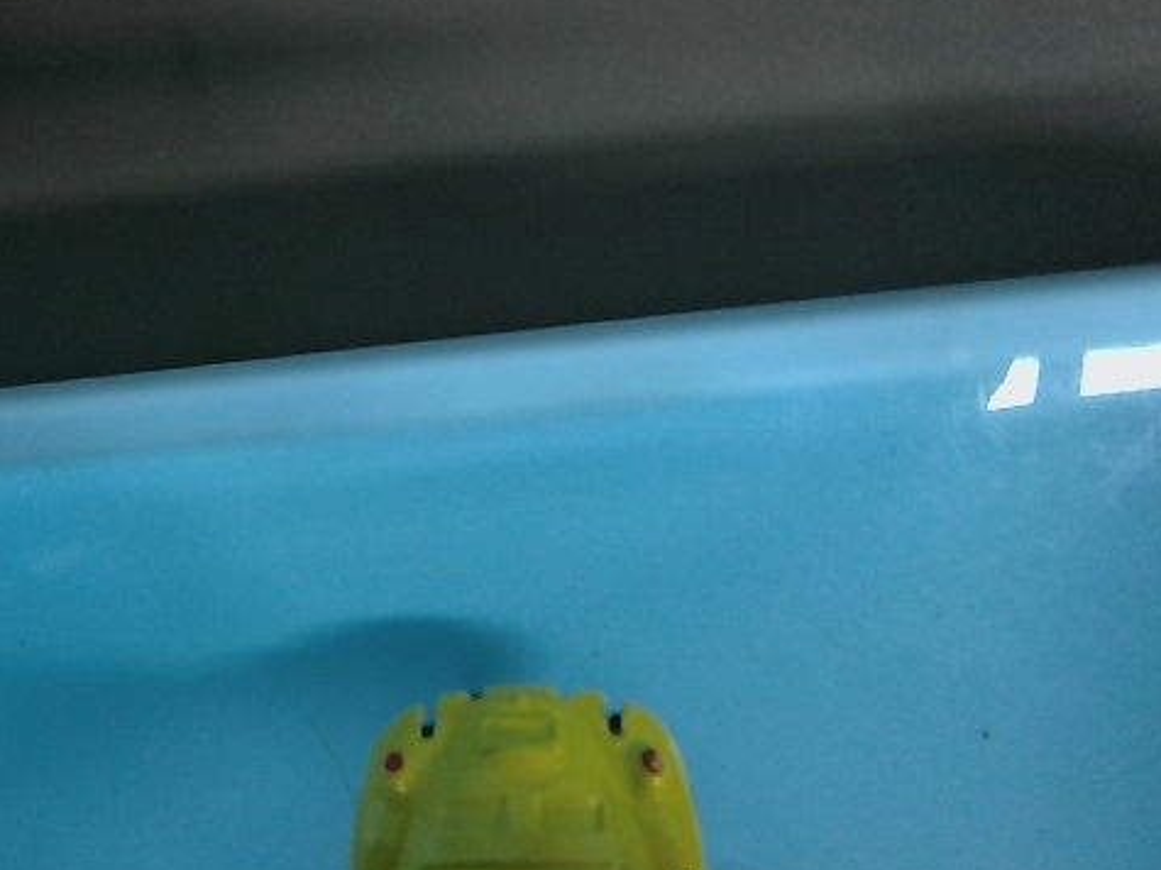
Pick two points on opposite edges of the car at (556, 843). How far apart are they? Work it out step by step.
Actual span ~ 4.3 cm
Opposite edges: (353, 843), (702, 843)
Apparent span = 702 - 353 = 349 px
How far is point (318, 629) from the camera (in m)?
0.18
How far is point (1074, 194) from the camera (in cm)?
16.3
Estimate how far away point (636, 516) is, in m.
0.17
